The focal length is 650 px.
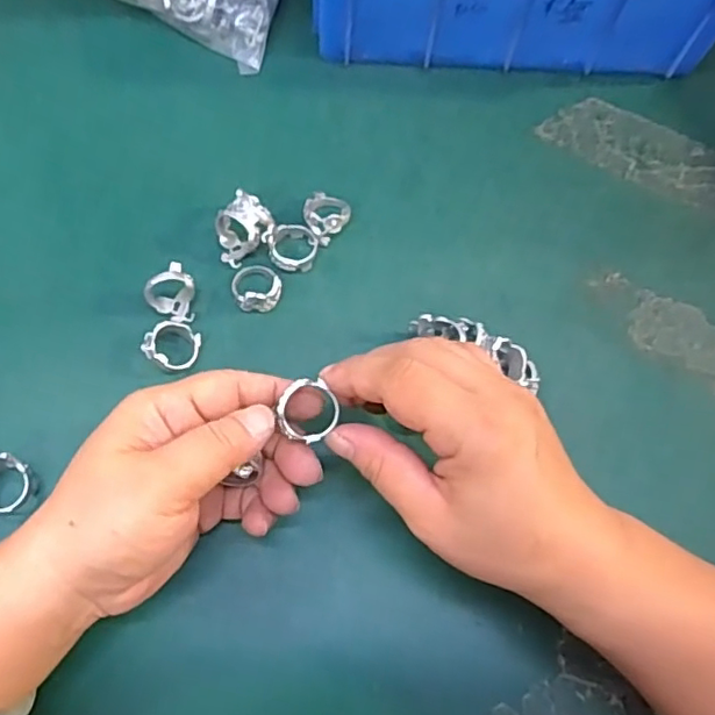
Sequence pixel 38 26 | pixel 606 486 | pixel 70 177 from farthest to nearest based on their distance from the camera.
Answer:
pixel 38 26 → pixel 70 177 → pixel 606 486

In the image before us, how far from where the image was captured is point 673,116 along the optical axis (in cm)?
40.6

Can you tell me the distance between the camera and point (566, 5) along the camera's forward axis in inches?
14.52

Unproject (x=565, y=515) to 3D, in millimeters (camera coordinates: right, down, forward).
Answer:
(74, 58, 238)

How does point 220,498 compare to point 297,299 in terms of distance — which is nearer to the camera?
point 220,498

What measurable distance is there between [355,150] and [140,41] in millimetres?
150

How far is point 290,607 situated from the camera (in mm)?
287

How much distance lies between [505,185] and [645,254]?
3.30 inches

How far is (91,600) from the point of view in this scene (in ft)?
0.764

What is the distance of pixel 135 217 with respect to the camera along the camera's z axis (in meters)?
0.357

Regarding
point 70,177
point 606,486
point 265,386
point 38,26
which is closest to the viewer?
point 265,386

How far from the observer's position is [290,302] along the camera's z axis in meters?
0.342

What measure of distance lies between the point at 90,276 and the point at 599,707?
32.1cm

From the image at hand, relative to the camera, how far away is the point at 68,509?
0.734 feet

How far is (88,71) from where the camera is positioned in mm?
391

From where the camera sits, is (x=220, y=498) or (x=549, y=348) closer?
(x=220, y=498)

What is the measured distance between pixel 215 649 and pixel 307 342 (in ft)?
0.502

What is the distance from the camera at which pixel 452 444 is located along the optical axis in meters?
0.232

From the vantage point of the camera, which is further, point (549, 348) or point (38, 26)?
point (38, 26)

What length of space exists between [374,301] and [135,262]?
0.424 feet

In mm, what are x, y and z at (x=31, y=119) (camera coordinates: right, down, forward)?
(-191, -137, 379)

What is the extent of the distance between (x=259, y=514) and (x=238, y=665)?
7.3 cm

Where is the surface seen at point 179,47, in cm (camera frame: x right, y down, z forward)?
(-10.9, -18.4, 40.1)
